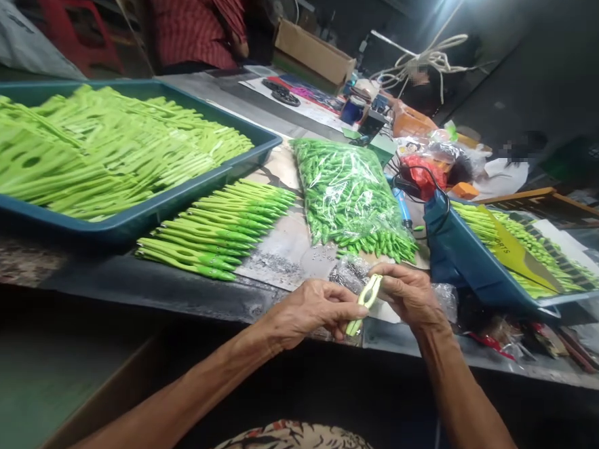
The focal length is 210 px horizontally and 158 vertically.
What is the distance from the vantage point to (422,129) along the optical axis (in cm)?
149.7

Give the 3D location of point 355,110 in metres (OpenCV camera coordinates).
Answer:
(0.271, -0.708, 1.003)

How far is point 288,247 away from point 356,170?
29.8 centimetres

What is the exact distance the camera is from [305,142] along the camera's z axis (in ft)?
1.845

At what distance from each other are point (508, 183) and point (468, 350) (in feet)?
4.689

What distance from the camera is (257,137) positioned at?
52.1 cm

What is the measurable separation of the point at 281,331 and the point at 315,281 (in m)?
0.069

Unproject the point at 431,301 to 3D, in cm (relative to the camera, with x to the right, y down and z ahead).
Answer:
(15.4, 12.0, 21.9)

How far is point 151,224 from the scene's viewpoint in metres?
0.312

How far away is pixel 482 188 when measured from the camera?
4.379 ft

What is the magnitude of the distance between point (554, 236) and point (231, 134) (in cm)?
88.5

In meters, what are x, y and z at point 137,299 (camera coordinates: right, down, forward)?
(-0.168, 0.108, 0.263)

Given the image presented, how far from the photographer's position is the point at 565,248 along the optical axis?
0.421 meters

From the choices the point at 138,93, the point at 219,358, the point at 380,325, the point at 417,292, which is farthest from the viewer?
the point at 138,93

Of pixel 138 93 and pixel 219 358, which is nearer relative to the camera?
pixel 219 358

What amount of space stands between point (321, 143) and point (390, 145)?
1.078ft

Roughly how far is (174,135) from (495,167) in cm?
172.0

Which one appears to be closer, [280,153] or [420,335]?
[420,335]

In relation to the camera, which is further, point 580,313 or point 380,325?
point 580,313

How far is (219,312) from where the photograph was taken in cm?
26.6

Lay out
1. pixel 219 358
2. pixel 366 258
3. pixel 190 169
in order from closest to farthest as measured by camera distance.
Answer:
pixel 219 358, pixel 190 169, pixel 366 258

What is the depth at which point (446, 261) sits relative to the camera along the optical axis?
14.95 inches

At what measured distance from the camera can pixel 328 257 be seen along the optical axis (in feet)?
1.253
